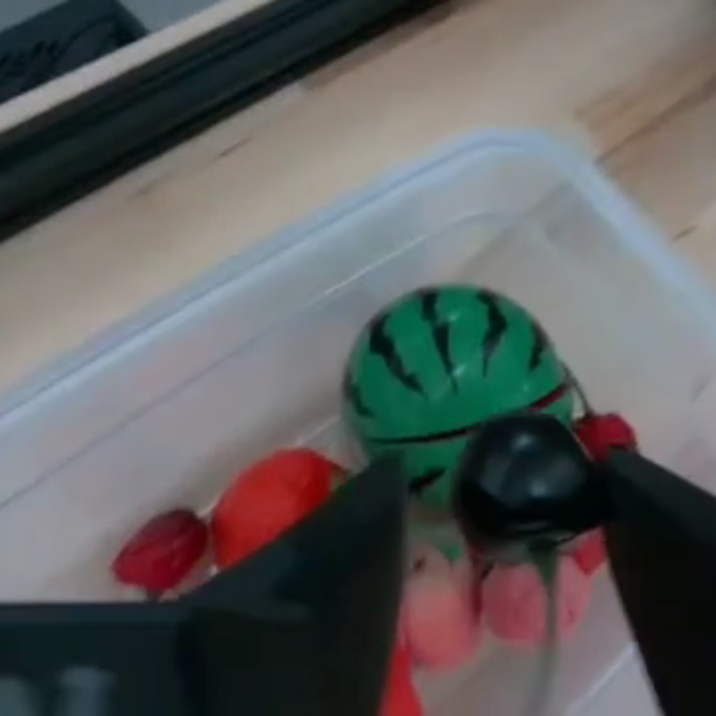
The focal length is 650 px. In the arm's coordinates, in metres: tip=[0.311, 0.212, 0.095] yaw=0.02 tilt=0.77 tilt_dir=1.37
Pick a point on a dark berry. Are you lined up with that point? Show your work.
Dark berry: at (524, 480)
Spot straight below the gripper: (499, 476)
Gap right in the image ≈ 0.000 m
Gap up in the image ≈ -0.004 m
Image right, in the arm's axes = (cos(yaw), sin(yaw)) = (cos(0.02), sin(0.02)) = (1.000, 0.020)
Image up, in the arm's axes = (-sin(yaw), cos(yaw)) = (-0.020, 1.000)
Move = gap right · image right + gap up · image up = 0.000 · (1.000, 0.020) + (-0.004) · (-0.020, 1.000) = (0.000, -0.004) m
Target = tip + move = (0.311, 0.212) + (0.000, -0.004) = (0.311, 0.208) m
Length of the move = √(0.000² + (-0.004)²) = 0.004 m
Lined up (within 0.02 m)? 0.004 < 0.02, so yes
